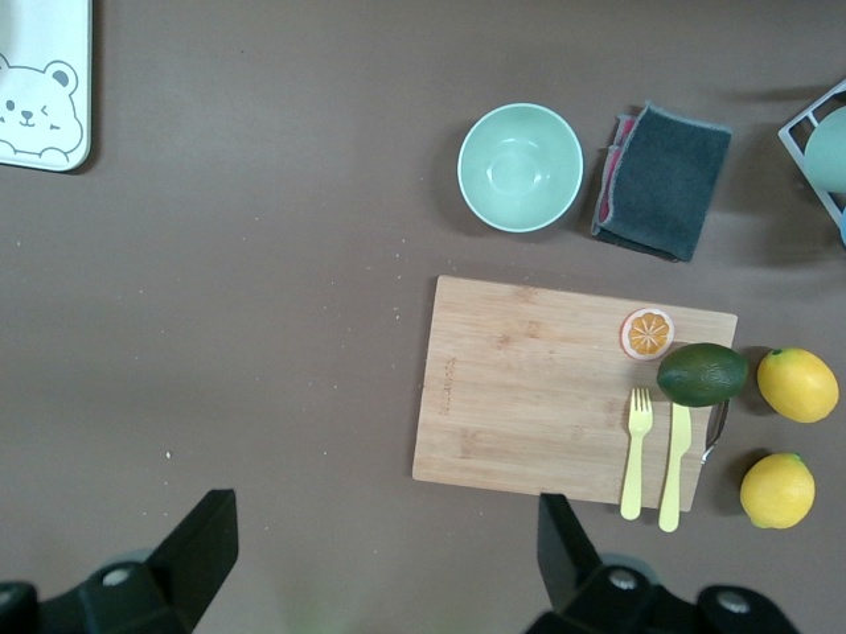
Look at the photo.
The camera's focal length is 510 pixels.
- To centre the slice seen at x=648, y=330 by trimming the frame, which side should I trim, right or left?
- left
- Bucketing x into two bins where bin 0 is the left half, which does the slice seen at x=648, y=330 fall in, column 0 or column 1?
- column 1
